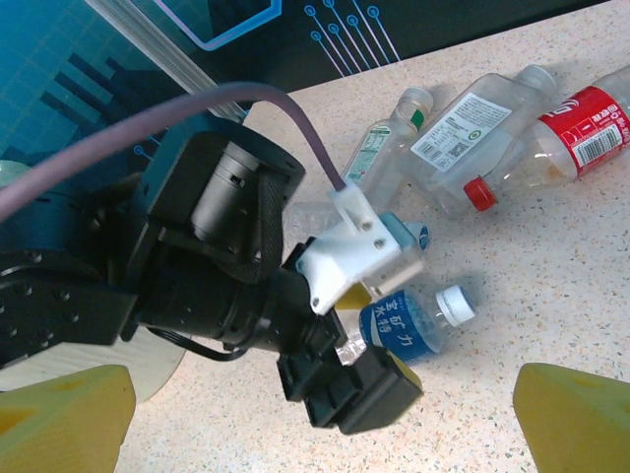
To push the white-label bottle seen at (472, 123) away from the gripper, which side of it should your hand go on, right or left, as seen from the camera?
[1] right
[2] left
[2]

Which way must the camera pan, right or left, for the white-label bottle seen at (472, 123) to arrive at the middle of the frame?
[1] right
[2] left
[1]

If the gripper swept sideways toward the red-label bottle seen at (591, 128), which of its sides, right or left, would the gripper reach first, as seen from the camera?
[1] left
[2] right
[1]

